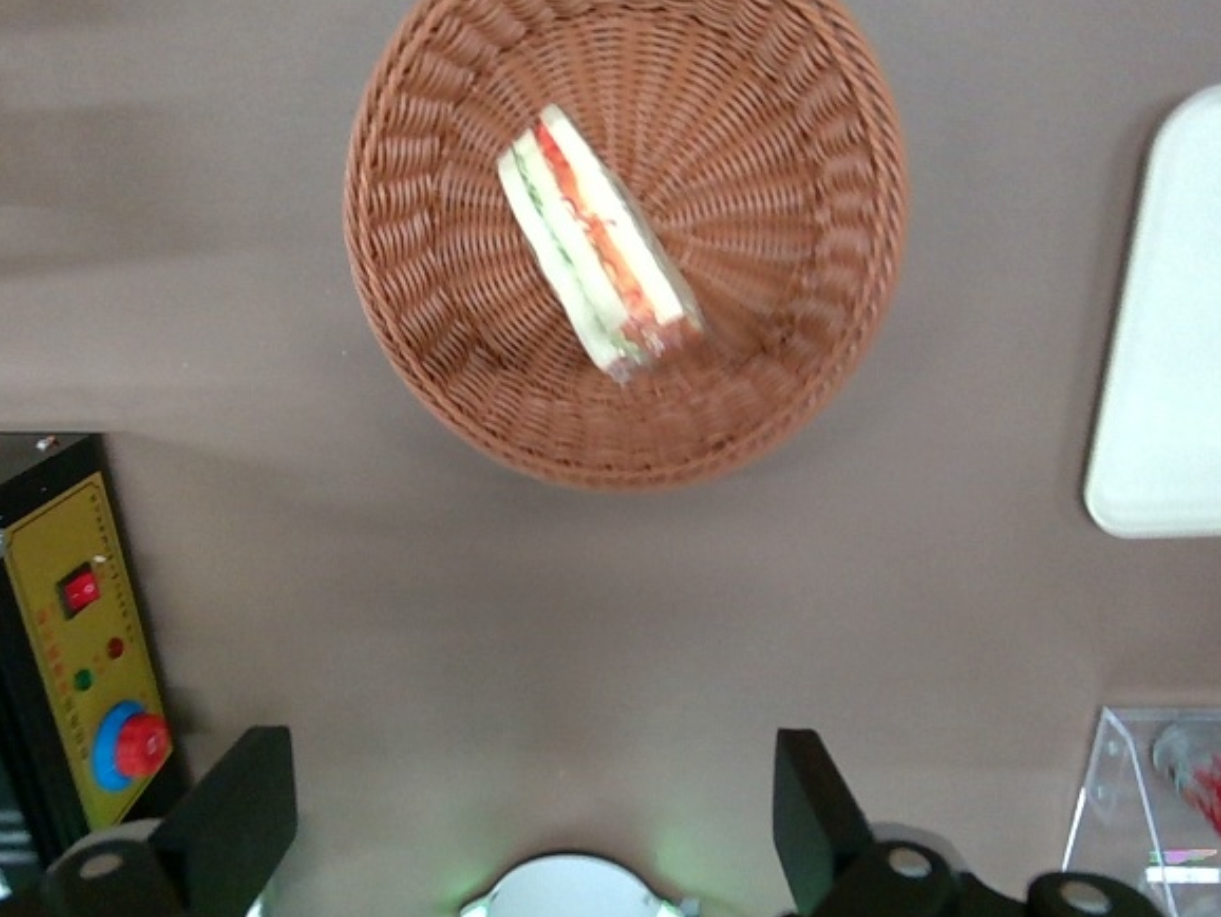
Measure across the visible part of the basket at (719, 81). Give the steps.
Real size ≈ 29.0 cm
Edges: (345, 225), (903, 225)
Size in pixels = 903 − 345 = 558 px
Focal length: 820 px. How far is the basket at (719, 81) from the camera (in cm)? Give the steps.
Depth = focal length × real size ÷ size in pixels = 820 × 29.0 ÷ 558 = 42.6 cm
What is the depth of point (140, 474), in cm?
55.1
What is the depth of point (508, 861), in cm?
67.3
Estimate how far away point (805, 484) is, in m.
0.537
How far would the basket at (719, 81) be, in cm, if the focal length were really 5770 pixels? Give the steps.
Depth = focal length × real size ÷ size in pixels = 5770 × 29.0 ÷ 558 = 299.9 cm
